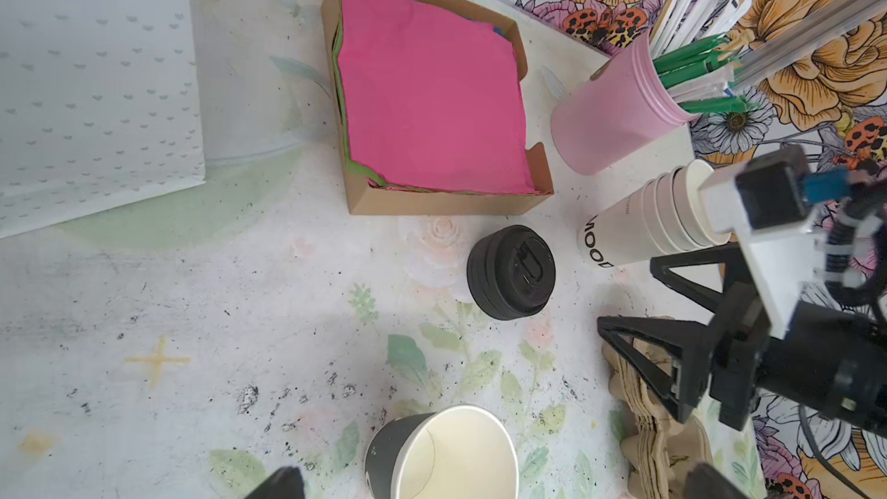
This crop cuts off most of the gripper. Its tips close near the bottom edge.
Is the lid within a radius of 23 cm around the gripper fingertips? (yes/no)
no
